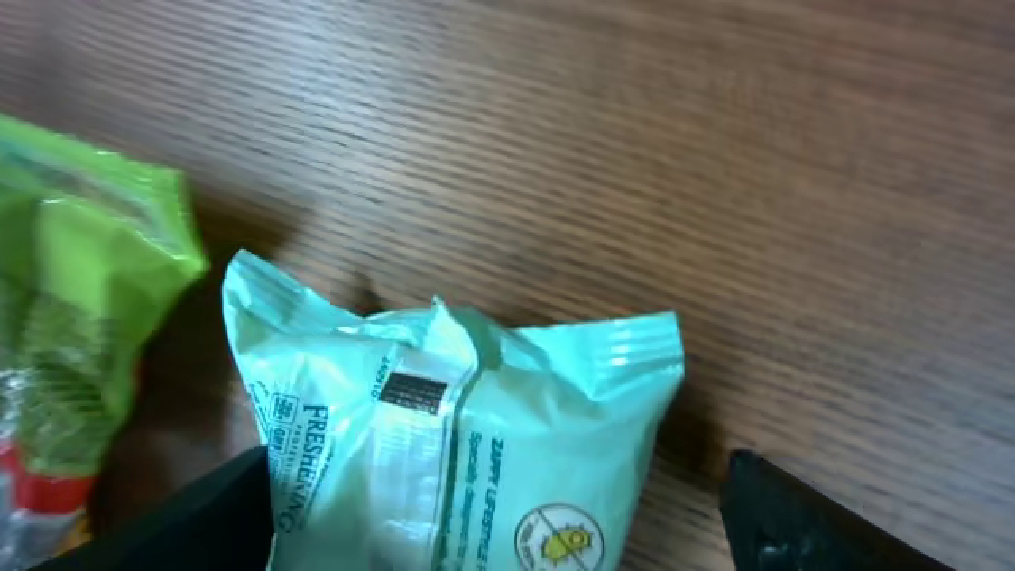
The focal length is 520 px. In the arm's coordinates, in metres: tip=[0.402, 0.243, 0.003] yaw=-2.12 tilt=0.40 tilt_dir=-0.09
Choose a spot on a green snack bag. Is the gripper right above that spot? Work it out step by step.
Green snack bag: at (103, 259)
Where the gripper would land: (501, 473)
Gap right in the picture ≈ -0.081 m
Gap up in the picture ≈ 0.038 m
Picture right, in the arm's axes = (cos(yaw), sin(yaw)) = (cos(-2.12), sin(-2.12)) = (-0.522, -0.853)
Picture up, in the arm's axes = (-sin(yaw), cos(yaw)) = (0.853, -0.522)
Move = gap right × picture right + gap up × picture up = -0.081 × (-0.522, -0.853) + 0.038 × (0.853, -0.522) = (0.075, 0.049) m
Goal = tip + move = (0.402, 0.243) + (0.075, 0.049) = (0.477, 0.292) m
Length of the move = √(0.075² + 0.049²) = 0.090 m
Lined up (within 0.02 m)? 0.090 ≥ 0.02, so no
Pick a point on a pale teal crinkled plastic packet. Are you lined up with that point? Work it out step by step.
Pale teal crinkled plastic packet: at (455, 429)
Where the gripper would land: (501, 473)
Gap right in the picture ≈ -0.003 m
Gap up in the picture ≈ 0.016 m
Picture right, in the arm's axes = (cos(yaw), sin(yaw)) = (cos(-2.12), sin(-2.12)) = (-0.522, -0.853)
Picture up, in the arm's axes = (-sin(yaw), cos(yaw)) = (0.853, -0.522)
Move = gap right × picture right + gap up × picture up = -0.003 × (-0.522, -0.853) + 0.016 × (0.853, -0.522) = (0.015, -0.006) m
Goal = tip + move = (0.402, 0.243) + (0.015, -0.006) = (0.417, 0.237) m
Length of the move = √(0.015² + (-0.006)²) = 0.016 m
Lined up (within 0.02 m)? 0.016 < 0.02, so yes
